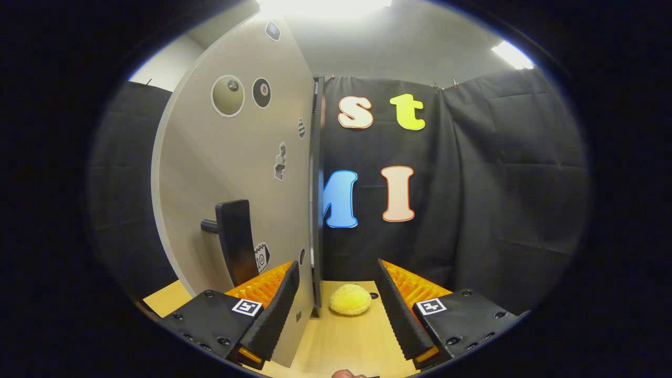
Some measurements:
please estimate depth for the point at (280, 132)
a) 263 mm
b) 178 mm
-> a) 263 mm
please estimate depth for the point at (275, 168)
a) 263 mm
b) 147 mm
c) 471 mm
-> a) 263 mm
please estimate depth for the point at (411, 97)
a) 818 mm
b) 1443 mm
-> a) 818 mm
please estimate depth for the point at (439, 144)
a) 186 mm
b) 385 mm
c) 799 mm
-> c) 799 mm
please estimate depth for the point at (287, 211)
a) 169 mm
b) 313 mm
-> b) 313 mm
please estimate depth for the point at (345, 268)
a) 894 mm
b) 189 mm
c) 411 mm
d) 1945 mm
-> a) 894 mm
